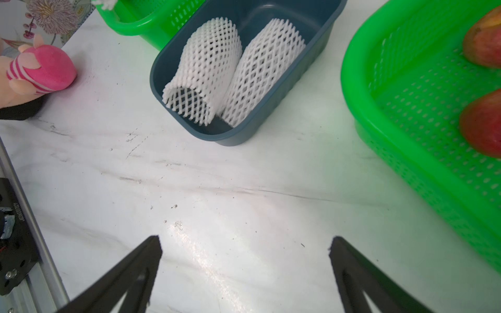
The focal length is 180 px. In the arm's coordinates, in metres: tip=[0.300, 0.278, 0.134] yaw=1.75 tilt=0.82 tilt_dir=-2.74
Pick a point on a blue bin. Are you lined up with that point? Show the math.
Blue bin: at (312, 15)
Spot straight below the gripper: (269, 231)
Gap right in the picture ≈ 0.074 m
Gap up in the picture ≈ 0.276 m
Picture right, in the arm's axes = (cos(yaw), sin(yaw)) = (cos(1.75), sin(1.75)) = (-0.178, 0.984)
Picture up, in the arm's axes = (-sin(yaw), cos(yaw)) = (-0.984, -0.178)
Move = gap right * picture right + gap up * picture up = 0.074 * (-0.178, 0.984) + 0.276 * (-0.984, -0.178) = (-0.285, 0.024) m
New position = tip + move = (0.300, 0.278) + (-0.285, 0.024) = (0.015, 0.302) m
Length of the move = sqrt((-0.285)^2 + 0.024^2) = 0.286 m
Lined up (within 0.02 m)? 0.286 >= 0.02, so no
